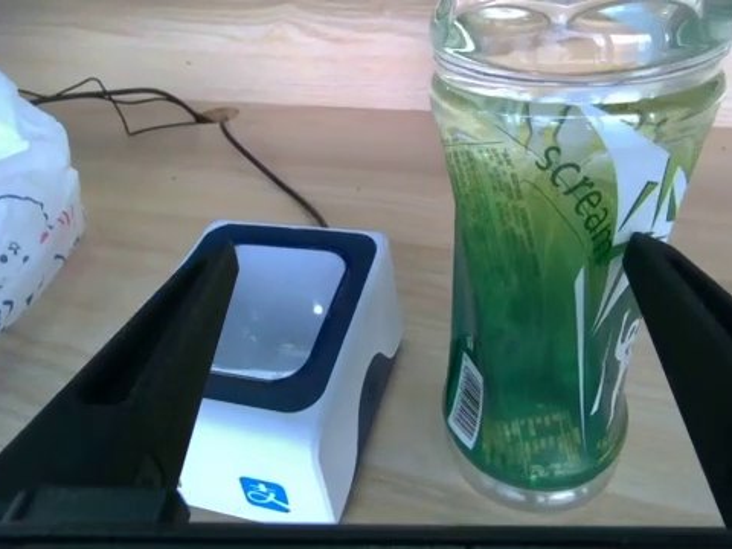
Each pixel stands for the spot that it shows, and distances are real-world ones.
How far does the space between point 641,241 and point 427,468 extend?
0.137 metres

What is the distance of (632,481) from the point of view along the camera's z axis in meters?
0.189

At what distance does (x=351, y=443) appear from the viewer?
19.2 centimetres

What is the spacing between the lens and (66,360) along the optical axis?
0.284 meters

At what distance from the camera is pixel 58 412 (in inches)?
2.98

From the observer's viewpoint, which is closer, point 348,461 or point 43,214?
point 348,461

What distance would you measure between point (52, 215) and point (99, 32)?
1.258 ft

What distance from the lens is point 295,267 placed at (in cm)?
22.5

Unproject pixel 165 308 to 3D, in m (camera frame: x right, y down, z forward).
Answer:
(-0.038, 0.007, 0.098)

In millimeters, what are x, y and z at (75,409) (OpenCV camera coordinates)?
(-43, 20, 76)

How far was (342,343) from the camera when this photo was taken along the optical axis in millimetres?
184

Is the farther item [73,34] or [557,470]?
[73,34]

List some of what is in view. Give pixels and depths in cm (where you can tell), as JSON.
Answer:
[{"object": "green bottle", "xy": [565, 276]}, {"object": "scanner", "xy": [284, 382], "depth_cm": 17.5}]

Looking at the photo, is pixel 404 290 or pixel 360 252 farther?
pixel 404 290

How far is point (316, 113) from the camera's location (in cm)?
54.1

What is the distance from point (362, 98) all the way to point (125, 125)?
0.883 ft

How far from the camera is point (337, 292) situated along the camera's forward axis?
0.204 m

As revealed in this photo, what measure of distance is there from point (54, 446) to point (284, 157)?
1.366 ft
